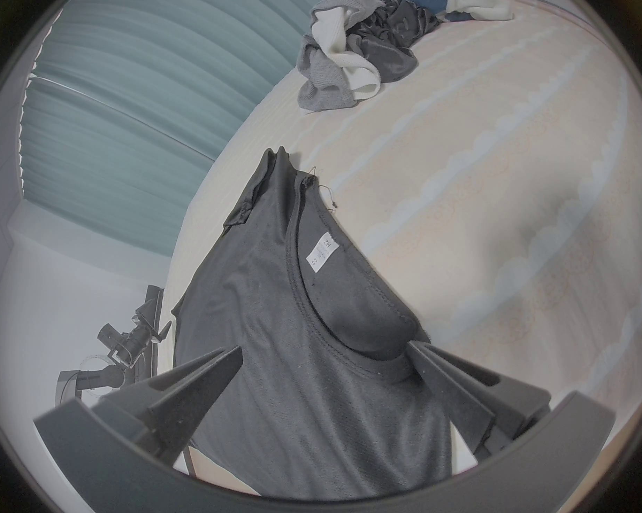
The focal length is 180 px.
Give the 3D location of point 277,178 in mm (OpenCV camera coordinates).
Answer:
(-54, -96, 209)

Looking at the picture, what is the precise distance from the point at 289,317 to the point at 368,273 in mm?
80

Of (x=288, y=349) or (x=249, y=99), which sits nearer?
(x=288, y=349)

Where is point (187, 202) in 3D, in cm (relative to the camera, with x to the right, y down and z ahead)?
(-134.7, -55.1, 152.7)

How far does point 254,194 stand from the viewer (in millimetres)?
256

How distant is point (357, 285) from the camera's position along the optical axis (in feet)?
0.408

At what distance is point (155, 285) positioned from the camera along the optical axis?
175.5cm

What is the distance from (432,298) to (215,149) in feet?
5.652

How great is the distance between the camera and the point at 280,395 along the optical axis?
13.2 centimetres

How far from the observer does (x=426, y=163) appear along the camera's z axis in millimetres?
117

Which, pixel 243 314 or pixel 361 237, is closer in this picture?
pixel 361 237

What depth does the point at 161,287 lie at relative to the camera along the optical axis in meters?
1.812

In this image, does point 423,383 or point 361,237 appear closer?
point 423,383

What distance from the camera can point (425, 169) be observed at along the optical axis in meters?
0.117

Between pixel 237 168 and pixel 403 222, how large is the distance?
0.537 metres

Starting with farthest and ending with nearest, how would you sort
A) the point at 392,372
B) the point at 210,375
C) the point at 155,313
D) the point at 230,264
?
the point at 155,313, the point at 230,264, the point at 392,372, the point at 210,375

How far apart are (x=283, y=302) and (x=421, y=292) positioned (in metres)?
0.118

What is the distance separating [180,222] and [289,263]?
2198 millimetres

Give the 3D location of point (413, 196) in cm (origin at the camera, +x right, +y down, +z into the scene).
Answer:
(6.7, -4.3, 11.8)

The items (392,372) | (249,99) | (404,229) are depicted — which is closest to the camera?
(392,372)

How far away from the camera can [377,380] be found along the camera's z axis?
0.305ft

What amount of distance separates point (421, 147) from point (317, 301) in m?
0.153

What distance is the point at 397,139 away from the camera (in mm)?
140
